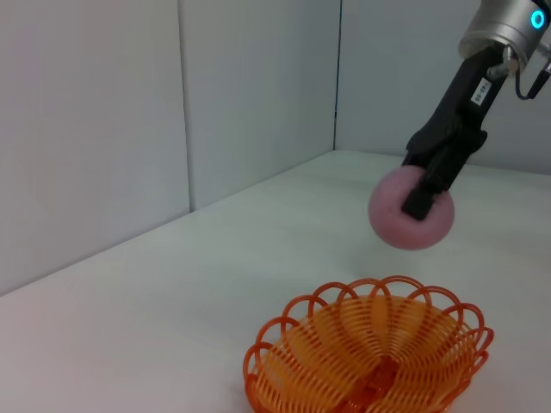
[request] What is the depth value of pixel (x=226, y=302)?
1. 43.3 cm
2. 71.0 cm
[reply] 1
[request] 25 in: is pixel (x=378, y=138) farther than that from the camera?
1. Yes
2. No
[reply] 1
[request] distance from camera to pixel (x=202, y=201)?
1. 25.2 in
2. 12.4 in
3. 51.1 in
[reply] 1
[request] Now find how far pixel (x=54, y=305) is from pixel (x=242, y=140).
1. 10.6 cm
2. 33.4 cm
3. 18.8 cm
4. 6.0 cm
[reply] 2
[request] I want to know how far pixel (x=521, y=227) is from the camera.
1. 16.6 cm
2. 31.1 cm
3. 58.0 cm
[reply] 3
